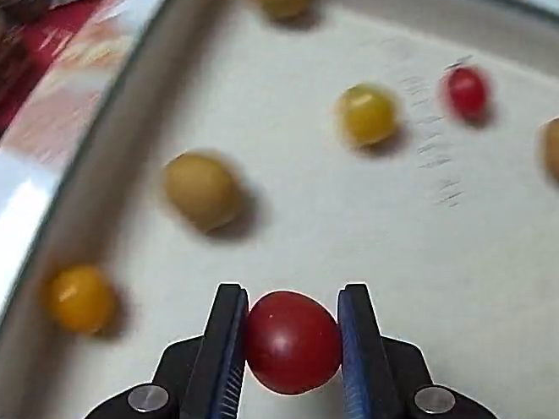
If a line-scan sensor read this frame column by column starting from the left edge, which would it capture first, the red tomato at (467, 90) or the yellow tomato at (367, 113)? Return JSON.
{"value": "the yellow tomato"}
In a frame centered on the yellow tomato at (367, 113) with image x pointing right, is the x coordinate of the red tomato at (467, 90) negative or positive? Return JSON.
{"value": "positive"}
